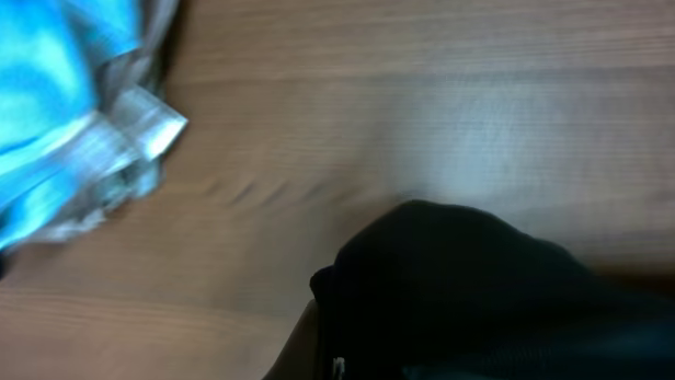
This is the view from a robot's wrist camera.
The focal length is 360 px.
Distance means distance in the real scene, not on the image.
Question: Point (49, 330) from point (304, 231), distance? Roughly is fine. Reply in plain English.
Answer: 28cm

Question: Point (83, 361) from point (195, 89), distance? Roughly is fine. Reply in plain English.
Answer: 29cm

Question: Point (16, 218) from point (147, 306), distance? Roughly is fine. Reply in plain English.
Answer: 15cm

Question: farther from camera: point (16, 218) or point (147, 306)? Reply in plain English.
Answer: Point (147, 306) is further.

Question: Point (83, 361) is less than 10cm from camera, true?
Answer: no

Question: Say which is more distant from the camera: point (49, 330) or point (309, 106). Reply in plain English.
Answer: Point (49, 330) is the farther one.

Question: What depth does the camera see point (195, 89) at? Roughly is fine. Reply in plain English.
Answer: Estimated at 32cm.

Question: What is the depth value of point (304, 231)? Roughly is fine. Reply in plain English.
Answer: About 31cm from the camera.

